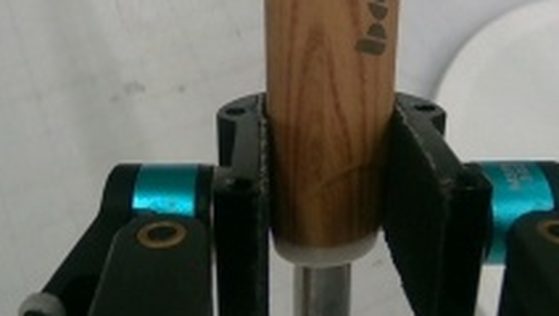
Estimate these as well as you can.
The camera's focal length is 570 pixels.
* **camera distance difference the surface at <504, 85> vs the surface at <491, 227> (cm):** 17.1
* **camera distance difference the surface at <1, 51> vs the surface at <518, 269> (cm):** 17.9
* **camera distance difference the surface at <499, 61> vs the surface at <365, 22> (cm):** 16.7
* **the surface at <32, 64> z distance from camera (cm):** 24.9
